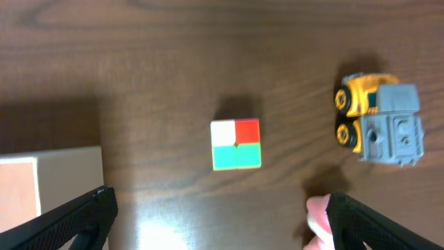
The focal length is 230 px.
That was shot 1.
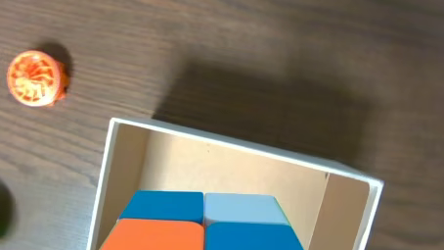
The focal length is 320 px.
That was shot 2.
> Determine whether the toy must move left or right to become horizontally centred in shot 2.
Right.
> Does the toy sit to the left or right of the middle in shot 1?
Right.
